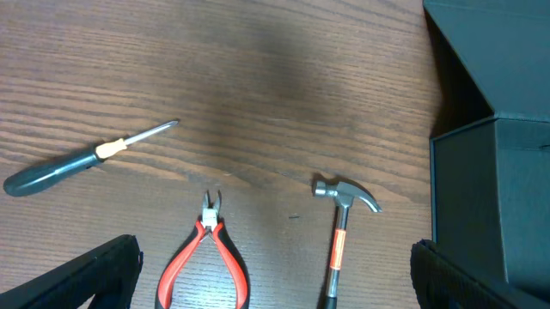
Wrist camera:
closest to end effector among the dark-handled screwdriver and the hammer:
the hammer
fingertip approach distance the pliers:
12.5 centimeters
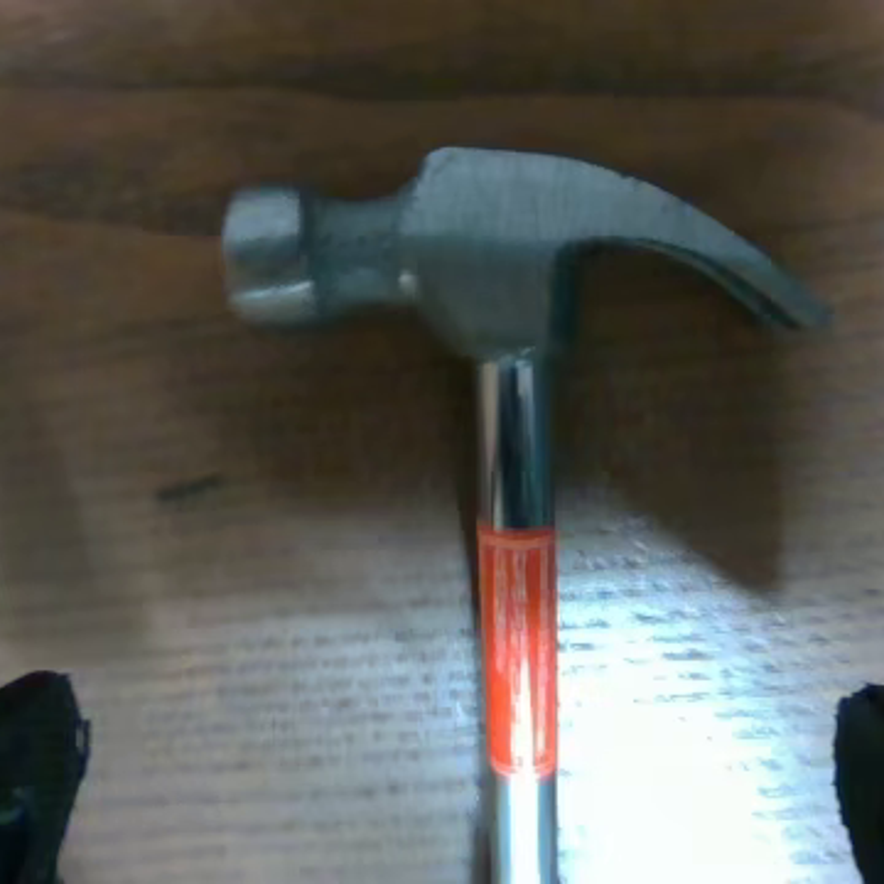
fingertip approach distance the hammer:
1.6 centimeters
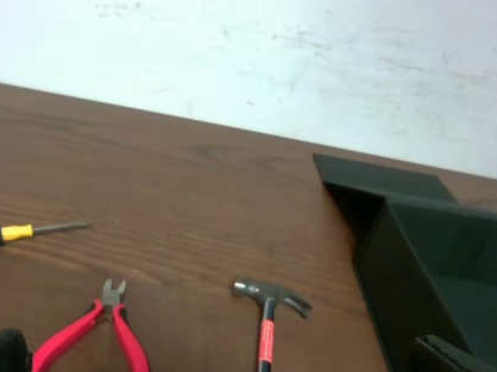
fingertip approach distance the pliers:
12.1 centimeters
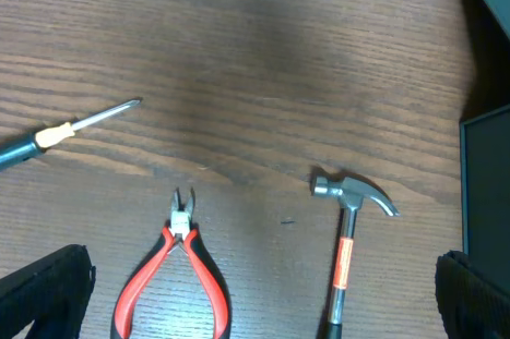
fingertip approach distance the hammer:
15.3 centimeters
